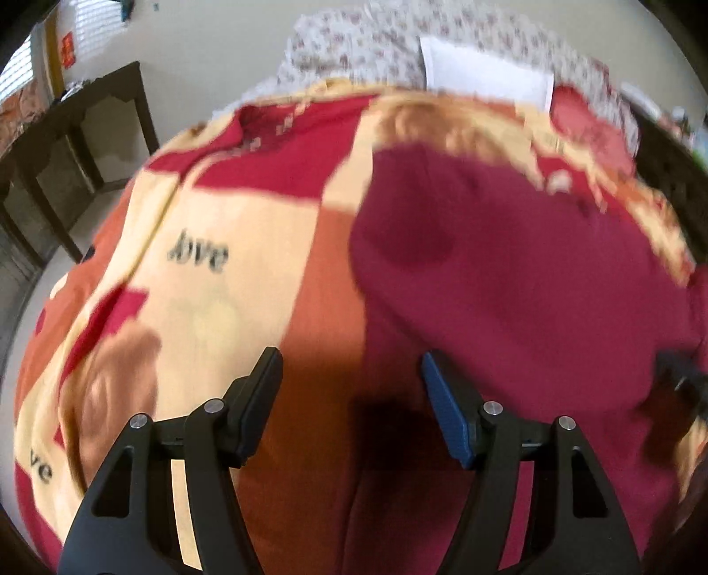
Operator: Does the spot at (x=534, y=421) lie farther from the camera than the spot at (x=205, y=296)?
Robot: nope
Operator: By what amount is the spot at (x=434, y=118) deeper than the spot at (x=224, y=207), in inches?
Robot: 3.1 inches
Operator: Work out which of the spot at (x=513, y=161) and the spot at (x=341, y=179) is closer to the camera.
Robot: the spot at (x=341, y=179)
